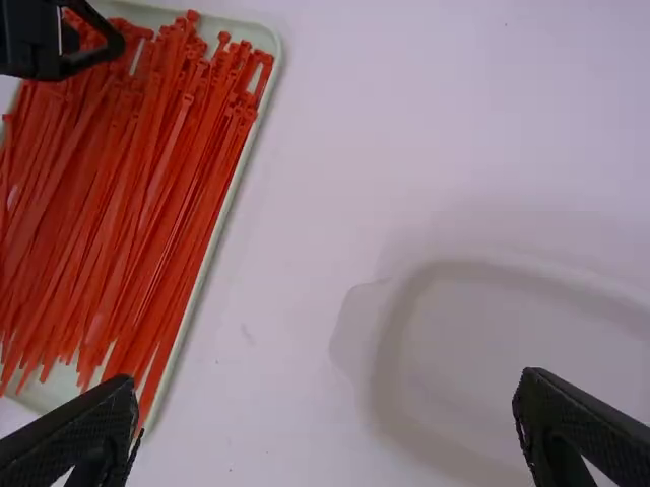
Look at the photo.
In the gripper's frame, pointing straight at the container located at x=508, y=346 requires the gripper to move down.
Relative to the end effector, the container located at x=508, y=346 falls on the right.
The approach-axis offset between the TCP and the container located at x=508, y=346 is 14.2 cm.
